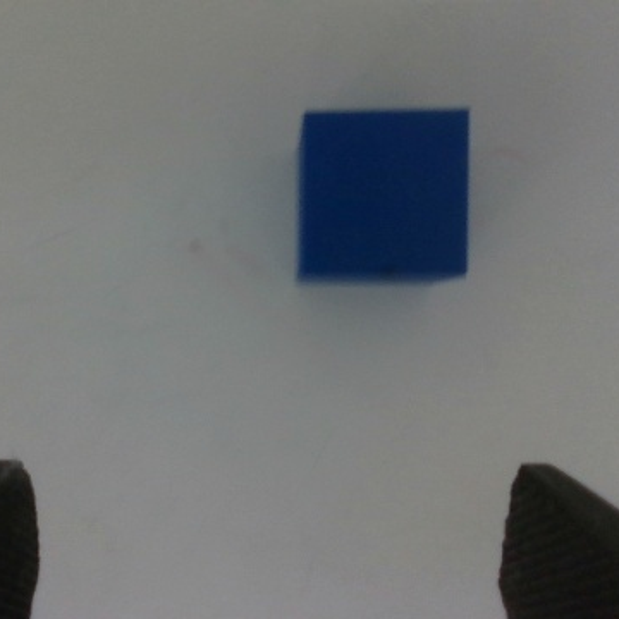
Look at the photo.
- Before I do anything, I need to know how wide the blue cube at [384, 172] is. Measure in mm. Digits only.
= 51
